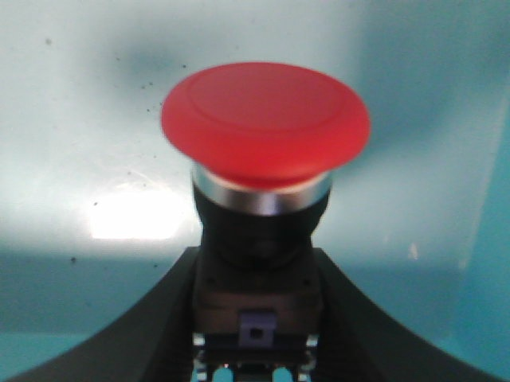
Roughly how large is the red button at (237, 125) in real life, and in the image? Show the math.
Actual size: about 4.1 cm
Edges: (162, 125), (368, 125)
Apparent size = 368 - 162 = 206 px
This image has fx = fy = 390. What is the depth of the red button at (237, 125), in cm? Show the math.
Depth = focal length * actual size / apparent size = 390 * 4.1 / 206 = 7.8 cm
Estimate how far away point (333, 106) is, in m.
0.079
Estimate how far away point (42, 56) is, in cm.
14.2
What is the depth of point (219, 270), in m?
0.089
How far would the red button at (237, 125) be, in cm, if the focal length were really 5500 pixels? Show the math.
Depth = focal length * actual size / apparent size = 5500 * 4.1 / 206 = 109.5 cm
